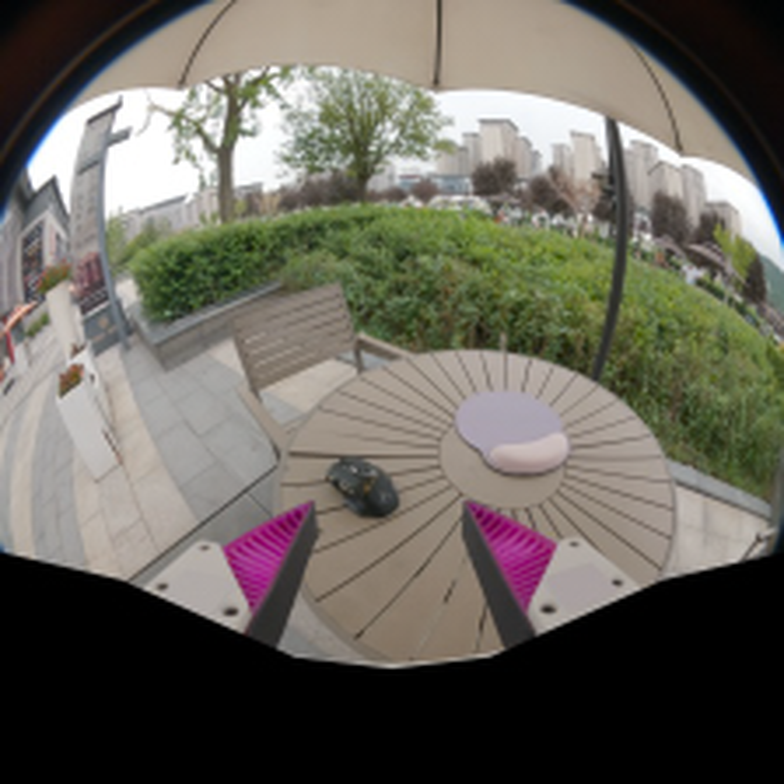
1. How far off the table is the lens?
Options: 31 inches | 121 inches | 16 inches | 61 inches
16 inches
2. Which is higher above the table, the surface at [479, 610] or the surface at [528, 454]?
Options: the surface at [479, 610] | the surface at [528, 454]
the surface at [528, 454]
